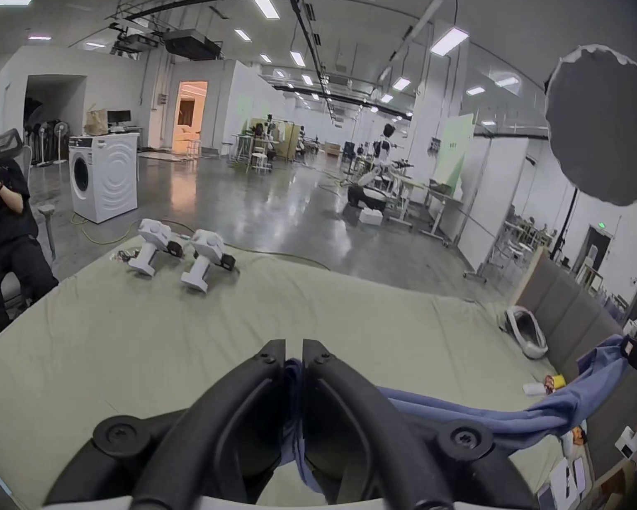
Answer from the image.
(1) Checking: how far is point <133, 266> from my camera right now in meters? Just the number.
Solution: 0.63
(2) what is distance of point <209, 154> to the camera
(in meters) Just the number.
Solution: 5.98
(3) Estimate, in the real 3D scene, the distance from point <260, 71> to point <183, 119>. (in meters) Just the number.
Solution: 2.87
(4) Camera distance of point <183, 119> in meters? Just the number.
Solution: 5.58
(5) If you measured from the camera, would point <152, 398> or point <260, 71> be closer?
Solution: point <152, 398>
